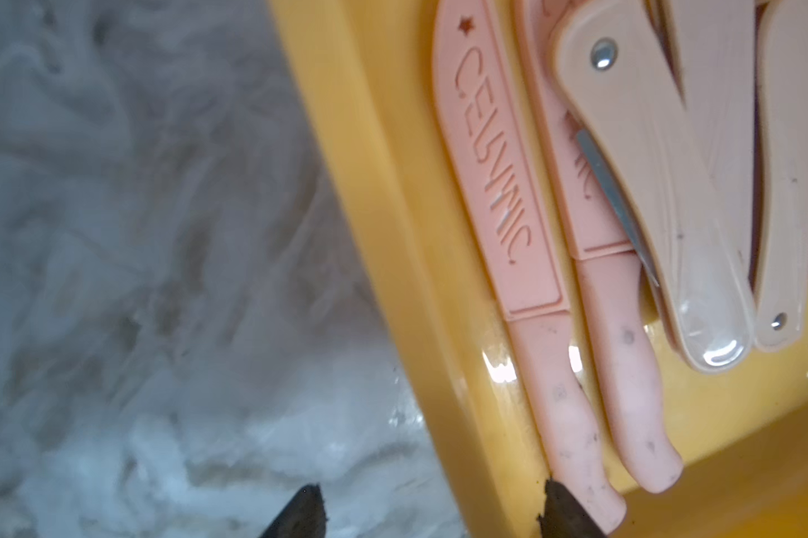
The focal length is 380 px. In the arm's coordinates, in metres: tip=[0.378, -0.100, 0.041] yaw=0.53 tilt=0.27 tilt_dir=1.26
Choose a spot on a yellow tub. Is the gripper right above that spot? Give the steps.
Yellow tub: pixel (794, 454)
Spot straight below the gripper: (416, 429)
Error right in the picture: about 0.154 m
Error up in the picture: about -0.030 m
Picture right, in the arm's axes = (cos(yaw), sin(yaw)) = (cos(0.53), sin(0.53)) = (0.863, 0.506)
Picture up, in the arm's axes = (-sin(yaw), cos(yaw)) = (-0.506, 0.863)
Move = error right * picture right + error up * picture up = 0.154 * (0.863, 0.506) + (-0.030) * (-0.506, 0.863) = (0.148, 0.052) m
New position = tip + move = (0.378, -0.100) + (0.148, 0.052) = (0.526, -0.048) m
Distance to move = sqrt(0.148^2 + 0.052^2) = 0.157 m
Lined up (within 0.02 m)? 0.157 >= 0.02, so no
